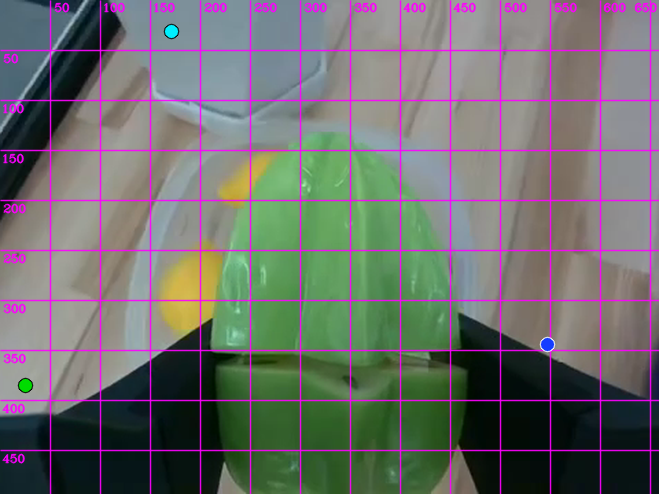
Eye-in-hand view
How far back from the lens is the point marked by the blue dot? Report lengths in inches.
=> 10.2 inches
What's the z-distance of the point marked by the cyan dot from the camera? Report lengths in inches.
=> 9.2 inches
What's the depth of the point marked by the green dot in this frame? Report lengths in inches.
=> 9.7 inches
